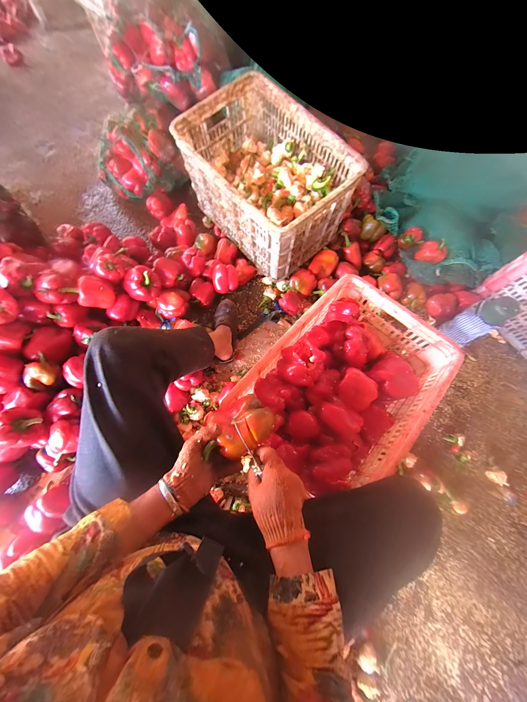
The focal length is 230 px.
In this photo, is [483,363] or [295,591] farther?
[483,363]

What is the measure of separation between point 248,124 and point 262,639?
1.33 meters

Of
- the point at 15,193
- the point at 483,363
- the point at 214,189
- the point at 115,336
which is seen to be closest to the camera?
the point at 115,336

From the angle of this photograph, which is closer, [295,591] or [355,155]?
[295,591]

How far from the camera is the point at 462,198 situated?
0.97 metres

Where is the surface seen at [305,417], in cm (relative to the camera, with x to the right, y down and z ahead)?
(10.4, 16.2, 56.8)

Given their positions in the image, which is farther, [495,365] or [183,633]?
[495,365]

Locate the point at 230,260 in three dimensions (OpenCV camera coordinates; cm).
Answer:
(-13.0, -35.3, 90.7)

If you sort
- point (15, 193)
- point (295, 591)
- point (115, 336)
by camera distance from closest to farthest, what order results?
point (295, 591) → point (115, 336) → point (15, 193)

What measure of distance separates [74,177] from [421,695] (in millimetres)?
2138

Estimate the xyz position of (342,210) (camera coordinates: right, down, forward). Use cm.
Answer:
(26.5, -46.9, 77.6)

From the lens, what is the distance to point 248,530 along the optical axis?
0.38 m

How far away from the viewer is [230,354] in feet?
2.62

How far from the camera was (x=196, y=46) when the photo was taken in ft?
2.79

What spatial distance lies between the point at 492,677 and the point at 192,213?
179.3 centimetres

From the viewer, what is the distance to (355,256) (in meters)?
0.90

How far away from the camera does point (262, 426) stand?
421 millimetres

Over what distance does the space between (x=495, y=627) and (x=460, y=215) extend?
4.158ft

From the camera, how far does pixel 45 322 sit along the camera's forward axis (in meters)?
0.69

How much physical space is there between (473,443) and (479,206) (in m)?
0.94

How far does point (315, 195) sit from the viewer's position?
0.74 meters

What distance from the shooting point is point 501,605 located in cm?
61.3

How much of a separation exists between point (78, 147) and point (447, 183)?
5.877 feet
